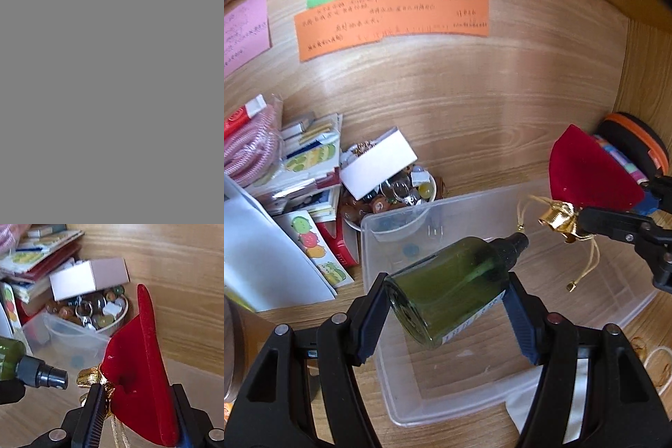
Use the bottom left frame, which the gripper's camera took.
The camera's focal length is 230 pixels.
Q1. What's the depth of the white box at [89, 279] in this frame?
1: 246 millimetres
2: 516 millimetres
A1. 1

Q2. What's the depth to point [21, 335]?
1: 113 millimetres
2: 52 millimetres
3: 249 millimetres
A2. 3

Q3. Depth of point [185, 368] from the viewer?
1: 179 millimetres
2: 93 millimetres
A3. 1

